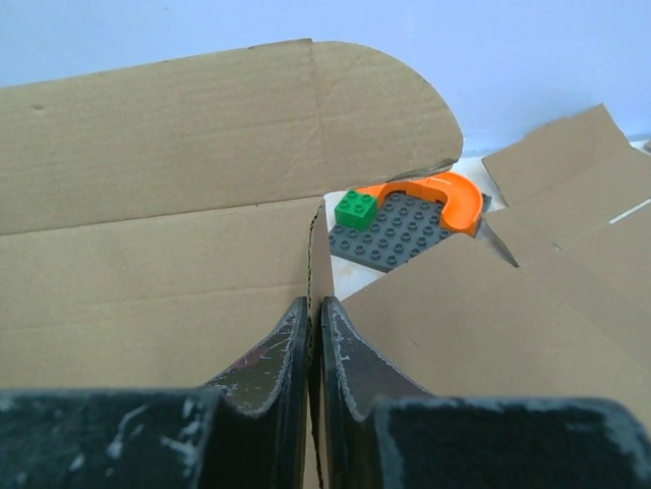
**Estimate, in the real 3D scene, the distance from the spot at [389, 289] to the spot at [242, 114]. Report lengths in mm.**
Approx. 240 millimeters

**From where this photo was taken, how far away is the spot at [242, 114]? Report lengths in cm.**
Approx. 16.8 centimeters

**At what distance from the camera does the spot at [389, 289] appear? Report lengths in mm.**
Approx. 374 millimeters

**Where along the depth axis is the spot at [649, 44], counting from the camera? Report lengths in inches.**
Approx. 17.7 inches

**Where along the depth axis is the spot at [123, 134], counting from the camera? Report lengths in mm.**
Approx. 180 millimeters

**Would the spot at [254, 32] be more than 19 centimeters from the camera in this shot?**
Yes

